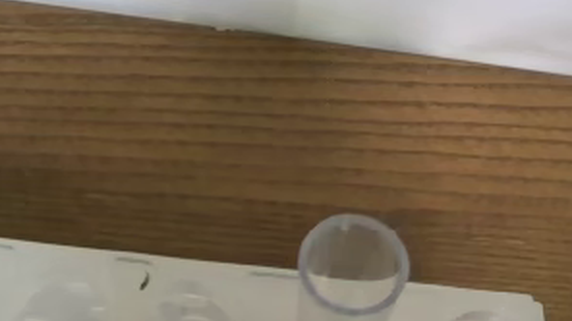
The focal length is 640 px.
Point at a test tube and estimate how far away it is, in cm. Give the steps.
Location: (354, 265)
Opposite edges: (299, 295), (396, 297)
Size in pixels = √((396 − 299)² + (297 − 295)²) = 97 px
Actual size ≈ 1.6 cm
Distance from the camera = focal length × actual size / size in pixels = 640 × 1.6 / 97 = 10.6 cm
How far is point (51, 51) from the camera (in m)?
0.26
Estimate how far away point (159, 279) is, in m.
0.13
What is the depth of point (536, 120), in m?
0.28
